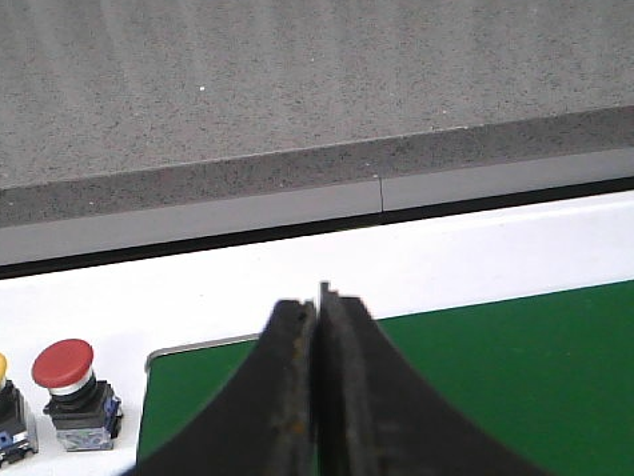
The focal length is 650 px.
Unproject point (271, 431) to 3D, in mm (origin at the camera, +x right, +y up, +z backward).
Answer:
(-5, -20, -69)

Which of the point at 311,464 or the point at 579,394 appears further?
the point at 579,394

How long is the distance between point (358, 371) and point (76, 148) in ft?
1.90

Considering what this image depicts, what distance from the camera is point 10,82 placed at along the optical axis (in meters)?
0.76

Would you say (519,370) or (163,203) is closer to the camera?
(519,370)

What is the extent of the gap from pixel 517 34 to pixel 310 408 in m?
0.69

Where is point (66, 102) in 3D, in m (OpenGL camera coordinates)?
(-0.269, 0.146, -0.695)

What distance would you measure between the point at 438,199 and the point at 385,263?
9.1 cm

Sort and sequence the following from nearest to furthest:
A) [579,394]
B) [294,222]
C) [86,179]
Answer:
[579,394] < [86,179] < [294,222]

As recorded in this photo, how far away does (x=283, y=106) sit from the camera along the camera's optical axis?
0.63 m

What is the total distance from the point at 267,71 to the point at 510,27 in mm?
278

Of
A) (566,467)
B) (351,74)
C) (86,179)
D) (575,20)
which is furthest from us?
(575,20)

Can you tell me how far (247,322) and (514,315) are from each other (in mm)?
218

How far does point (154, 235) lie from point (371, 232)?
0.20m

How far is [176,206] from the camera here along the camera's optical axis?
59.4cm

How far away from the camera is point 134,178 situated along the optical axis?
22.30 inches

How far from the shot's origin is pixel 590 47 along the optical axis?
658mm

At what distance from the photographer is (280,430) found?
70mm

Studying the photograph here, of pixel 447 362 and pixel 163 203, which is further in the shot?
pixel 163 203

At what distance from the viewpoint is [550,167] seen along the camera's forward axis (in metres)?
0.60

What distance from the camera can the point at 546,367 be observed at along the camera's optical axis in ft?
1.27

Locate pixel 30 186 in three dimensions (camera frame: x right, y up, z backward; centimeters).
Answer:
(-24.7, 4.5, -56.4)

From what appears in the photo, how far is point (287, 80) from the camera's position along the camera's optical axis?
676mm
